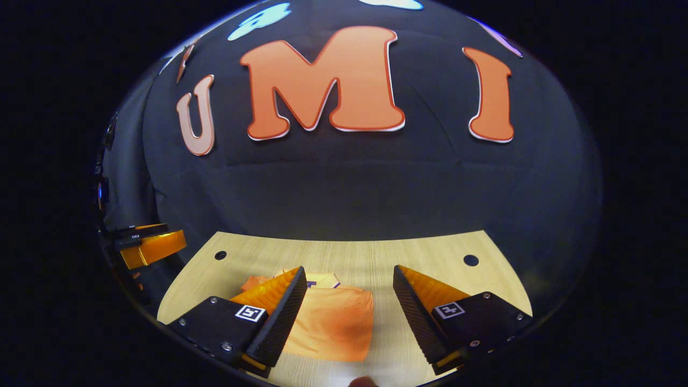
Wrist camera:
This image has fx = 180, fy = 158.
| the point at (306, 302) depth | 317 millimeters |
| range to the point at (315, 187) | 426 millimeters |
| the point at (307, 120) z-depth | 335 millimeters |
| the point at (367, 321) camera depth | 267 millimeters |
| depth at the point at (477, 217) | 418 millimeters |
